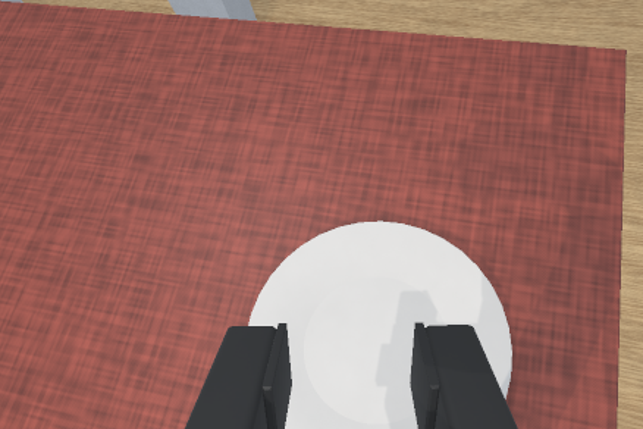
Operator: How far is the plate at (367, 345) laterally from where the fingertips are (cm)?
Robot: 1.5 centimetres to the right
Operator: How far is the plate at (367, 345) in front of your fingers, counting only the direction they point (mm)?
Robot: Roughly 223 millimetres
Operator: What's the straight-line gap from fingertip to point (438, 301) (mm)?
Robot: Roughly 294 millimetres
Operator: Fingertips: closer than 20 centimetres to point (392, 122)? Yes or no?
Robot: No
